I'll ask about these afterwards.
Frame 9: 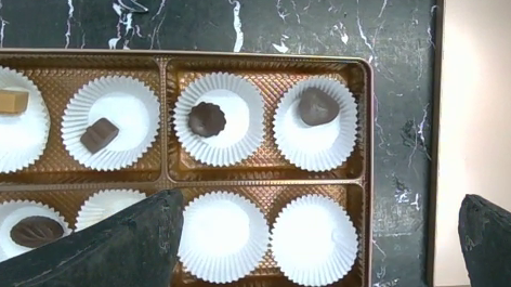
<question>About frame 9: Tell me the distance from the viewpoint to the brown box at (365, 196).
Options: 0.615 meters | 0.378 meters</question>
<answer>0.378 meters</answer>
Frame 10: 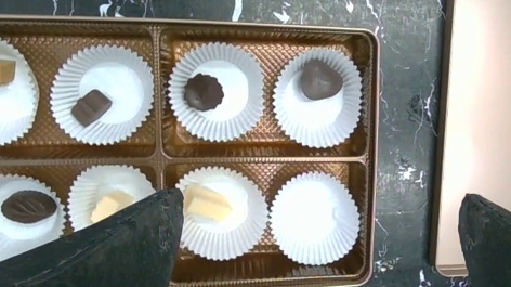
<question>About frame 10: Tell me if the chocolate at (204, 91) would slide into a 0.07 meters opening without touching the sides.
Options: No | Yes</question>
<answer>Yes</answer>
